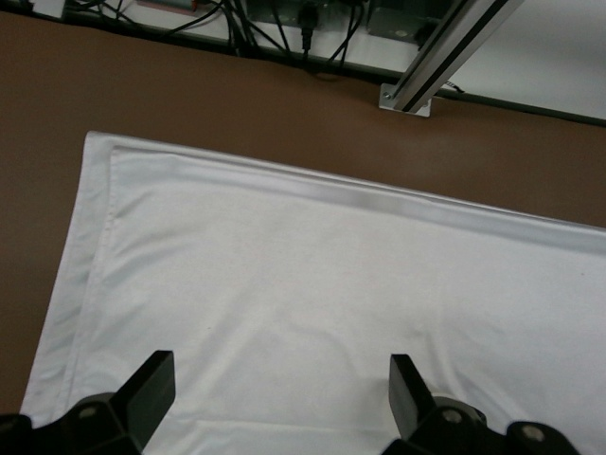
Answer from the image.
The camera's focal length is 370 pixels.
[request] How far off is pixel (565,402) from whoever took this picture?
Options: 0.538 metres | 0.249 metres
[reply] 0.538 metres
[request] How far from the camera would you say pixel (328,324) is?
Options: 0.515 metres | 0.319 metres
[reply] 0.515 metres
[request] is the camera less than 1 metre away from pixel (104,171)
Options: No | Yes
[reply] Yes
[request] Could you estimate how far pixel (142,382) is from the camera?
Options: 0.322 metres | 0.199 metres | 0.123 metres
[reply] 0.123 metres
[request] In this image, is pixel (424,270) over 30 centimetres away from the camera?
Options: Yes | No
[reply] Yes
